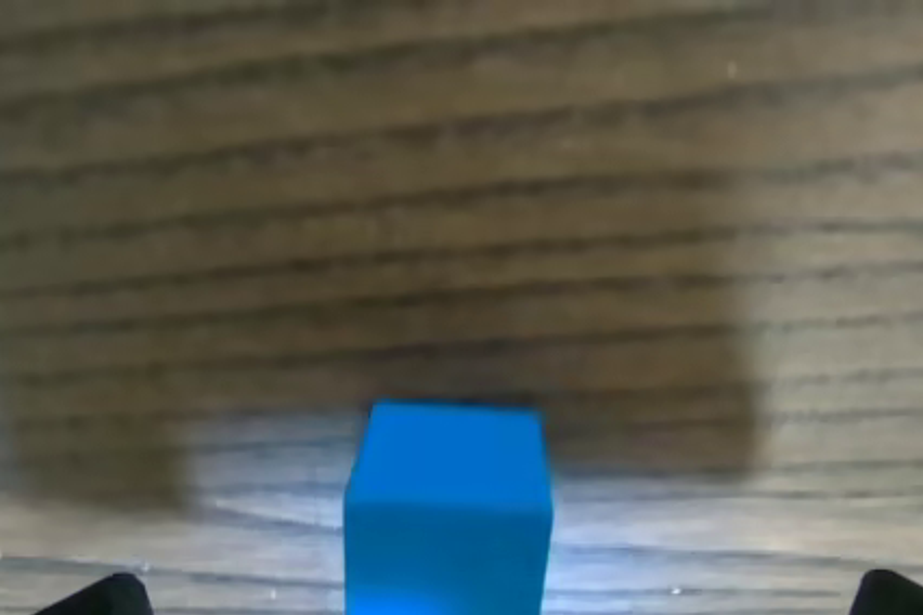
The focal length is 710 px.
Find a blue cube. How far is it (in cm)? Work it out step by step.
Position in the image: (447, 531)
Opposite edges: (342, 527), (550, 535)
Span in pixels = √((550 − 342)² + (535 − 527)²) = 208 px
Actual span ≈ 2.6 cm
Depth = focal length × actual span / span in pixels = 710 × 2.6 / 208 = 8.9 cm
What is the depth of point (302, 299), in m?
0.103
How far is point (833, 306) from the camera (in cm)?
10.7
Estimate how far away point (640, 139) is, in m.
0.097
